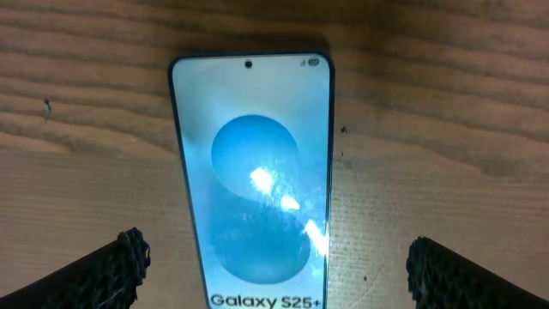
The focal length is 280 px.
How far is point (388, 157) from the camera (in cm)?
14.4
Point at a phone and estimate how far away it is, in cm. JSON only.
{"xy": [252, 99], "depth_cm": 12.7}
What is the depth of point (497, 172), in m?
0.144
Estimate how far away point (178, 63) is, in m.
0.124
